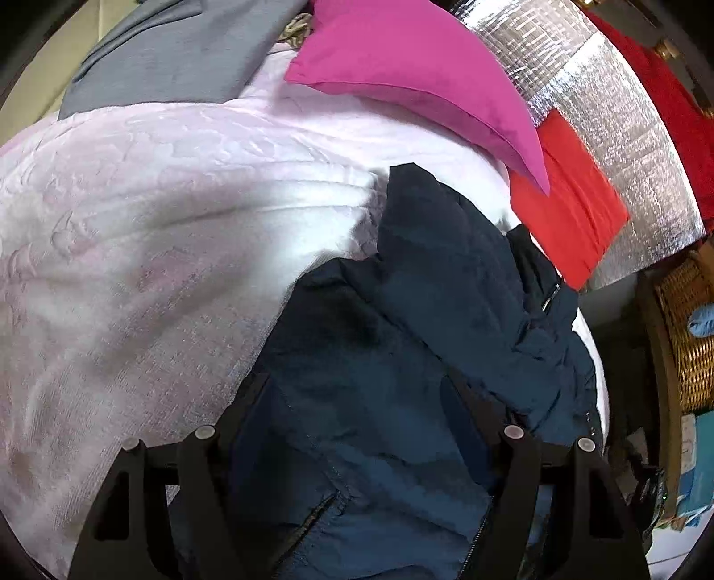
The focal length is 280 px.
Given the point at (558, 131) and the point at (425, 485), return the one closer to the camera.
The point at (425, 485)
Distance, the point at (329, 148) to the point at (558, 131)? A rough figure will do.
705 millimetres
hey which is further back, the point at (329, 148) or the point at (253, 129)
The point at (329, 148)
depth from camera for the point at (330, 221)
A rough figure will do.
243 millimetres
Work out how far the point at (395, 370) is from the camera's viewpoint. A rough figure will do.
200 millimetres
